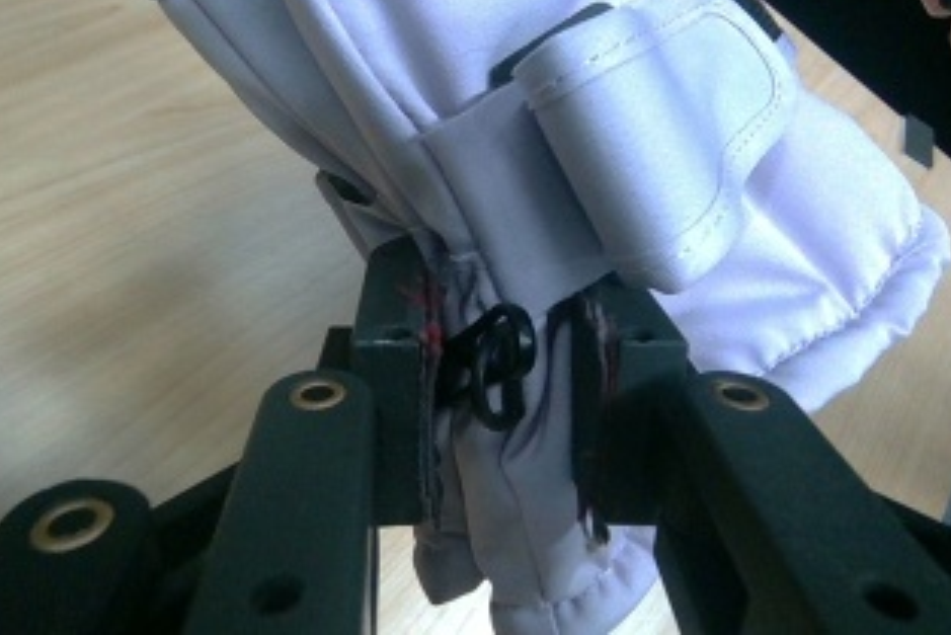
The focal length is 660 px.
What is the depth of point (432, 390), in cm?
8.6
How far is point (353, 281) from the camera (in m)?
0.259
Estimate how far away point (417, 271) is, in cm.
9.4
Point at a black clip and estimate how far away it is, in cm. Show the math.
Pixel: (487, 353)
Opposite edges: (477, 417), (498, 304)
Size in the image = sqrt((498 - 477)^2 + (417 - 304)^2) = 115 px
True size: about 1.6 cm
Distance from the camera = focal length * true size / size in the image = 660 * 1.6 / 115 = 9.2 cm
